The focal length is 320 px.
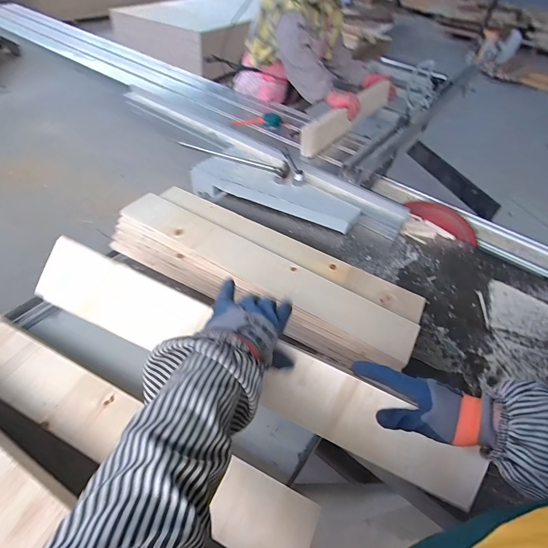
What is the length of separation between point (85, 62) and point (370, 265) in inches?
69.68

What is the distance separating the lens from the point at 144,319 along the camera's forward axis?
47.2cm

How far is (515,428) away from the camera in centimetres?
35.6

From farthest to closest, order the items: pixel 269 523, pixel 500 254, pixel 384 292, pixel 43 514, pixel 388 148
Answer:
pixel 388 148 > pixel 500 254 > pixel 384 292 > pixel 269 523 > pixel 43 514

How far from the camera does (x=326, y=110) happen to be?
51.58 inches

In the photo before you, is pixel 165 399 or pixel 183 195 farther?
pixel 183 195

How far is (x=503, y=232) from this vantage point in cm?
107.2

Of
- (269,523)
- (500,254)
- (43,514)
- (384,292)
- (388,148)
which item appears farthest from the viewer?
(388,148)

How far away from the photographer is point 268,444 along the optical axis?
1.740 feet

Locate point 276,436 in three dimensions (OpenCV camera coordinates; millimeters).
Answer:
(4, 271, 539)

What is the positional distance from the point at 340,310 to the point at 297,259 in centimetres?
15.5

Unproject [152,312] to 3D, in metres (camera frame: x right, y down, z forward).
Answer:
(-0.176, 0.057, 0.471)

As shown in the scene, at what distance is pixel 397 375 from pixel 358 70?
1.575 meters

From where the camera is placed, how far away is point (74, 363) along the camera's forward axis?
0.538 meters

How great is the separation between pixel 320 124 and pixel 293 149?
0.398 ft

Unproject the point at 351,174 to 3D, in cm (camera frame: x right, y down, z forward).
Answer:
(24.6, -31.7, 103.5)

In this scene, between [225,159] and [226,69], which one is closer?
[225,159]

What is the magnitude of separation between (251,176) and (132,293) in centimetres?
58.5

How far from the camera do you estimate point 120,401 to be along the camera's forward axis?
0.506 metres

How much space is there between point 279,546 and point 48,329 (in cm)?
55.0

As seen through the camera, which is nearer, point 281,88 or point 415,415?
point 415,415

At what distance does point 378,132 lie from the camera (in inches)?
58.34

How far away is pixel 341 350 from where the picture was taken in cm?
61.1
